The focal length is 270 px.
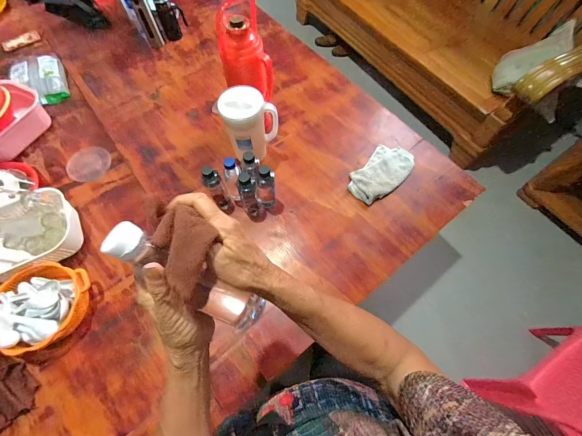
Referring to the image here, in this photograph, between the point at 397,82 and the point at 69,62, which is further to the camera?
the point at 397,82

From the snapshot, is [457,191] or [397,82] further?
[397,82]

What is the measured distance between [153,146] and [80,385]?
73.5cm

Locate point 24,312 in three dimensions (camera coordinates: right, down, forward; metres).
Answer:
(-0.667, 0.237, 0.674)

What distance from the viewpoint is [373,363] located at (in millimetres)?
298

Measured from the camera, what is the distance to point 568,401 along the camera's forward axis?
44.69 inches

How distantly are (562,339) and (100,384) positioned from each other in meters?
1.579

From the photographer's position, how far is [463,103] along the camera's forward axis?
50.87 inches

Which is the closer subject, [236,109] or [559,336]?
[236,109]

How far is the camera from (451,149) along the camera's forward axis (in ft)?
4.821

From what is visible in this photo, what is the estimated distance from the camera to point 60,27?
129.8 cm

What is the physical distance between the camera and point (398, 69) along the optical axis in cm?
167.4

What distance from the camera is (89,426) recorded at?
0.644 metres

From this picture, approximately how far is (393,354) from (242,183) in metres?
0.556

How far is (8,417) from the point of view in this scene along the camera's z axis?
0.642m

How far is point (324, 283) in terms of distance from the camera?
0.754 metres

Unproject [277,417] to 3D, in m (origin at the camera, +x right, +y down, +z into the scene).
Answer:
(-0.019, 0.290, 0.392)

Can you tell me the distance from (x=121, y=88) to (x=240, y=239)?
118.2 centimetres

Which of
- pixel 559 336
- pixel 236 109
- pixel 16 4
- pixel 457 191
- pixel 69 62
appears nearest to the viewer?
pixel 236 109

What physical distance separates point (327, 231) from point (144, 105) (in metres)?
0.856

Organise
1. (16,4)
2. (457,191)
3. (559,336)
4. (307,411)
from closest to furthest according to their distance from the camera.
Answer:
(307,411) → (457,191) → (559,336) → (16,4)

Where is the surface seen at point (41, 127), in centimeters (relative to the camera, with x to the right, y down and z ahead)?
(-92.5, -33.6, 99.8)

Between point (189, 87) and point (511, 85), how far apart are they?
1341 millimetres
